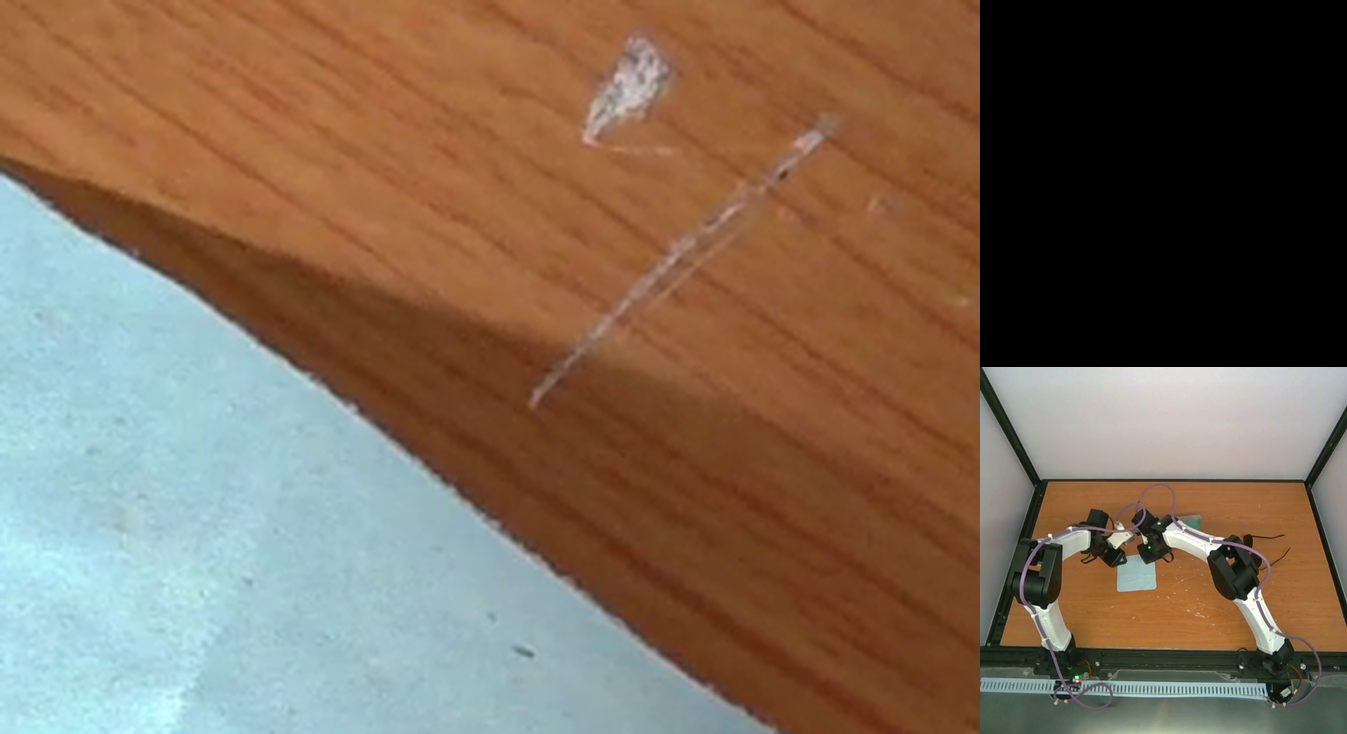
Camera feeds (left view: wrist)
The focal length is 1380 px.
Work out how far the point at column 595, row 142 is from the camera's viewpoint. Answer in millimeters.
100 millimeters.
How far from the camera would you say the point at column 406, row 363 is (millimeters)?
106 millimeters.
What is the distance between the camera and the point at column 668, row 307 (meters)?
0.100 meters.
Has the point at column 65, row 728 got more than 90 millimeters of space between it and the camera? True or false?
True.
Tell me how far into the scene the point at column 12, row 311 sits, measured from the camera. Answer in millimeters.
114 millimeters.
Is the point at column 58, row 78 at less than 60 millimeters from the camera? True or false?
False.
